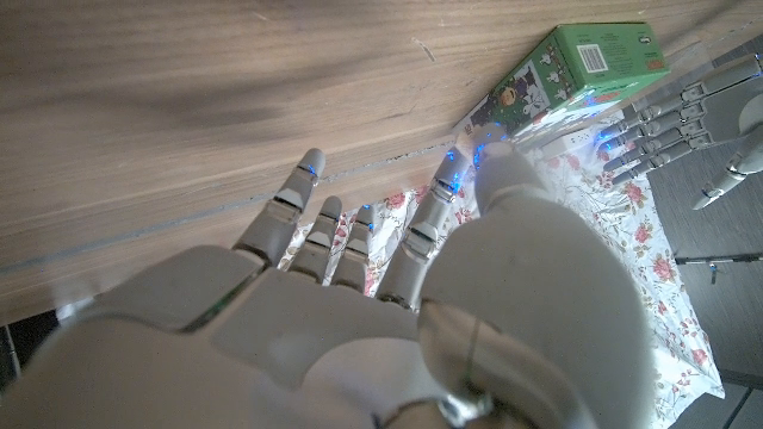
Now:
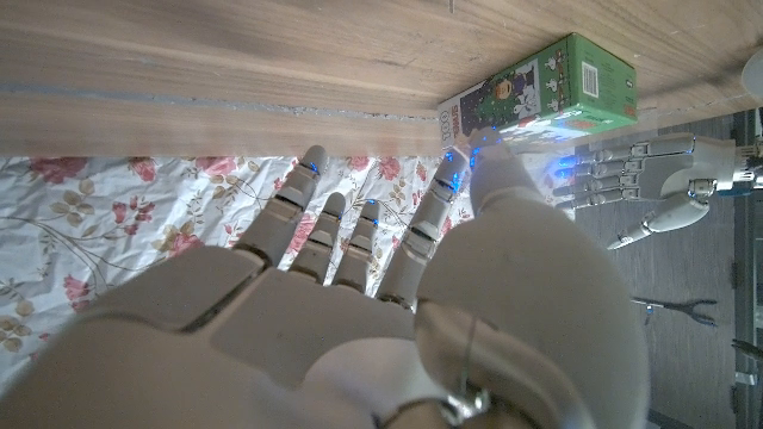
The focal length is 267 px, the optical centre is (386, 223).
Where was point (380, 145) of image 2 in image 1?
[412, 179]
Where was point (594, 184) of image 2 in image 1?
[650, 145]
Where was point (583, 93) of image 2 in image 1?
[588, 73]
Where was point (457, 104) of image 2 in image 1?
[468, 123]
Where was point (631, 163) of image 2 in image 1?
[688, 110]
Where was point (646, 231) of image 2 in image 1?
[739, 176]
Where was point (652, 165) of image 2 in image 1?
[716, 103]
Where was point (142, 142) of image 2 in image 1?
[221, 242]
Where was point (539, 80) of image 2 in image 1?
[539, 77]
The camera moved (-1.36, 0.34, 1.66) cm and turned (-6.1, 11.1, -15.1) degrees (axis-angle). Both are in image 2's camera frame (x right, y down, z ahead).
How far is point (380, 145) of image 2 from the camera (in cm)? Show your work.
Same point in image 1: (412, 179)
Lens distortion: small
Corrected for the turn = (412, 179) rotated by (6.1, -11.1, 15.1) degrees = (375, 151)
Disparity in y = 151 - 145 = 6 px, too small to triangulate
Depth by eye: about 53.6 cm
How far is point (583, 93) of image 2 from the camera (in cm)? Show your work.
Same point in image 1: (588, 73)
Lens distortion: small, but non-square pixels can throw off triangulation
Depth by eye: about 21.6 cm
